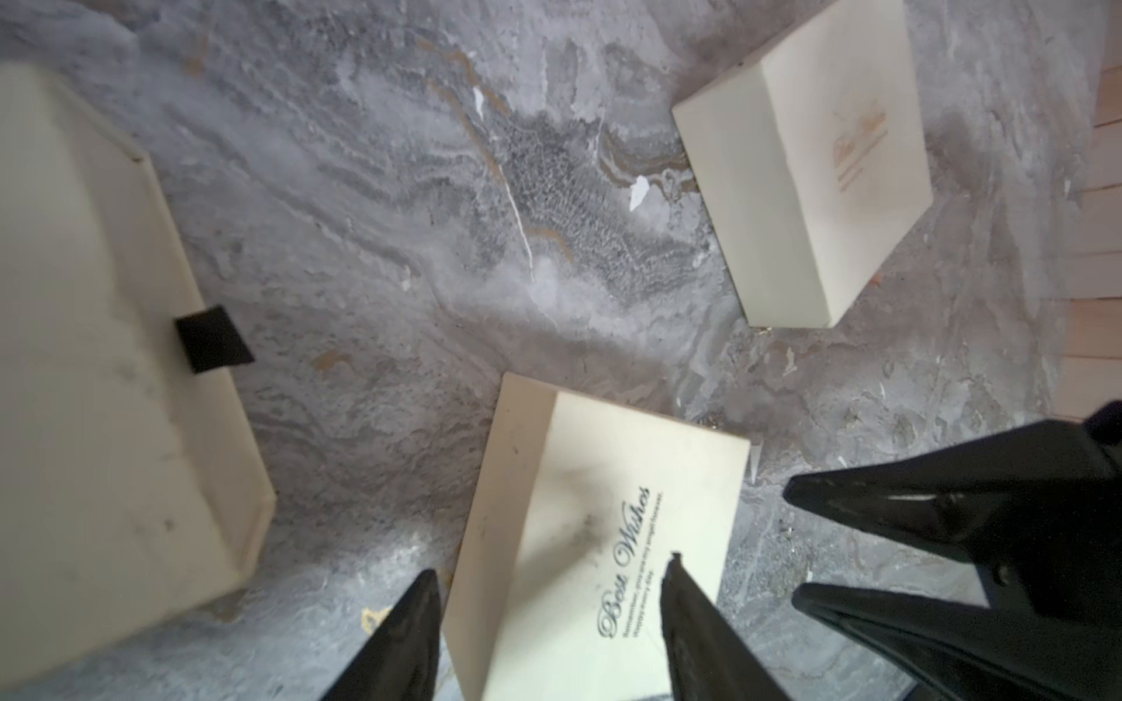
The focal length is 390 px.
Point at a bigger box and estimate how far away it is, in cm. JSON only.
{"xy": [609, 485], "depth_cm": 10.2}
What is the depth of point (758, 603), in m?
0.202
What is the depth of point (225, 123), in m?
0.088
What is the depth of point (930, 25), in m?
0.229
